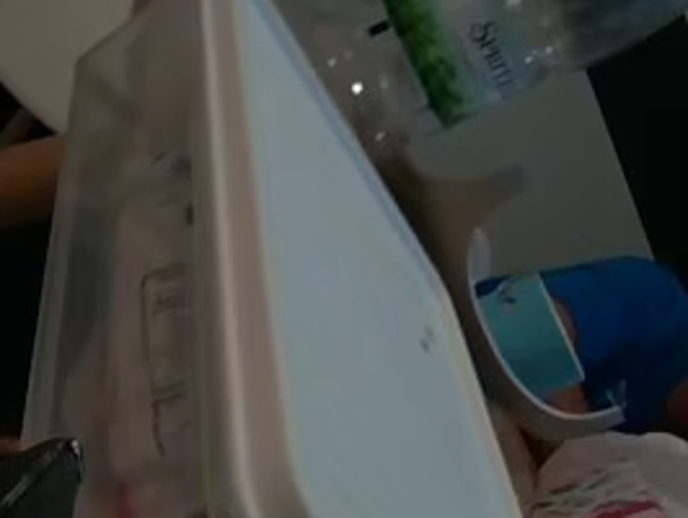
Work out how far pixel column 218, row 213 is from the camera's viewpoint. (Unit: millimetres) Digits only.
171
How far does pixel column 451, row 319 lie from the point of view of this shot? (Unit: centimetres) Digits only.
31.0
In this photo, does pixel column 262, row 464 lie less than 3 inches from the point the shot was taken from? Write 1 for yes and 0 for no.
0
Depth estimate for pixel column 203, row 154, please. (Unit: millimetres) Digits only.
190
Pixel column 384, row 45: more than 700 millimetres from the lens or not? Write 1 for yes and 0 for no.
0
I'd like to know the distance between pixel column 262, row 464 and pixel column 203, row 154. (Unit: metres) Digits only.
0.080
